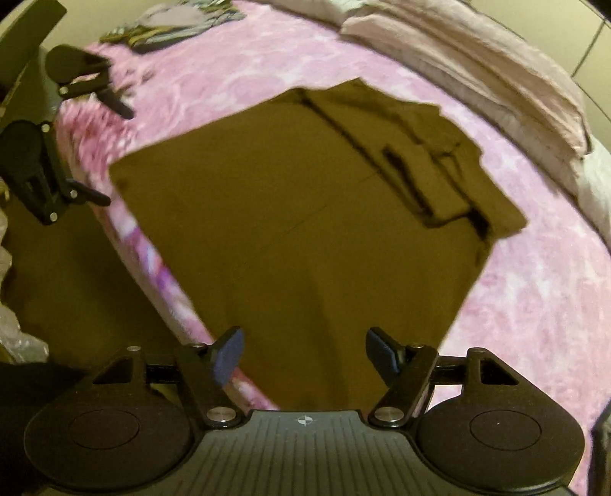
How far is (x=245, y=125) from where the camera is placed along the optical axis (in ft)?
1.243

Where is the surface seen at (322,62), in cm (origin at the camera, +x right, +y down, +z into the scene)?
(4.7, -45.2, 53.1)

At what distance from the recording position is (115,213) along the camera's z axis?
0.934 ft

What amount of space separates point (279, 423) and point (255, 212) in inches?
10.72

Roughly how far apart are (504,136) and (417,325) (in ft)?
2.021

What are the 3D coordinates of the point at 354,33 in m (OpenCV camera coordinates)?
(0.149, -0.650, 0.607)

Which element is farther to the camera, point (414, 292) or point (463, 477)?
point (414, 292)

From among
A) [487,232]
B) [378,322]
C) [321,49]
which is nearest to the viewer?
[378,322]

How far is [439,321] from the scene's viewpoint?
282mm

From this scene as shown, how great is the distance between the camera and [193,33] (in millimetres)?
546

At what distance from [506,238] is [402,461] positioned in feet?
1.520

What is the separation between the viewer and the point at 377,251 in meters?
0.310

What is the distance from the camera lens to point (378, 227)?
1.069 feet

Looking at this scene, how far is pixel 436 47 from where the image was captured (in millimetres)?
524

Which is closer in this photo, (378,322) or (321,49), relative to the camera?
(378,322)

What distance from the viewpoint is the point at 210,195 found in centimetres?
31.1

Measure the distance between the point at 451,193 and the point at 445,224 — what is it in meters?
0.064

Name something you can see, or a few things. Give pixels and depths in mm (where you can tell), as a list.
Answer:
- pink rose bedspread [535,305]: 322 mm
- patterned cloth [176,23]
- large brown garment [305,228]: 309 mm
